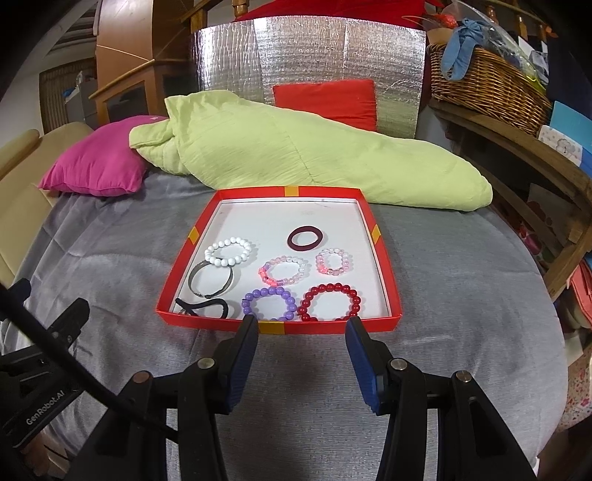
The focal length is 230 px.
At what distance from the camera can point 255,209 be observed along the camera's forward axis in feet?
1.290

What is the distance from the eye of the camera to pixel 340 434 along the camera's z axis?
0.509ft

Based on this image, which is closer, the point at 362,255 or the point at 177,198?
the point at 362,255

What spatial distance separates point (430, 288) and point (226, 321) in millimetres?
254

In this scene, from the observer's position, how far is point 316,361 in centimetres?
20.7

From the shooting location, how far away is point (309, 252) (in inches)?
12.19

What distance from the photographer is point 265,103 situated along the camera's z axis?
0.812m

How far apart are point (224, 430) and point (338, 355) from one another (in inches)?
5.24

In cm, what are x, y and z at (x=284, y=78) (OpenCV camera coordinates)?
(-6.5, -76.5, 72.9)

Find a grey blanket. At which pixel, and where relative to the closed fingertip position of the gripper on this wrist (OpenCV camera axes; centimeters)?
[296,389], offset (-0.4, 8.2, 5.8)

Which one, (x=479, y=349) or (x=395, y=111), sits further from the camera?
(x=395, y=111)

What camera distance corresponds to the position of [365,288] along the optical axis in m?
0.264

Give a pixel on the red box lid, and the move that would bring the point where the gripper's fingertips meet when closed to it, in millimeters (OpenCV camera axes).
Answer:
(385, 266), offset (105, -29, 138)

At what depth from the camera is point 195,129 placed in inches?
15.23

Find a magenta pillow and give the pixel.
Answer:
(93, 163)

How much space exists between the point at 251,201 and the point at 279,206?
0.058m

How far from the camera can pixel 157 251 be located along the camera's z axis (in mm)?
324

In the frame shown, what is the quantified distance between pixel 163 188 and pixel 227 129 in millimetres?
244

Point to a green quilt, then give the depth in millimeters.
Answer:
(296, 155), 401 millimeters

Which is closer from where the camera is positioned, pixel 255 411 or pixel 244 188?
pixel 255 411

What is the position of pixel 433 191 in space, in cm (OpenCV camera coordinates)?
(26.4, -13.8, 38.0)
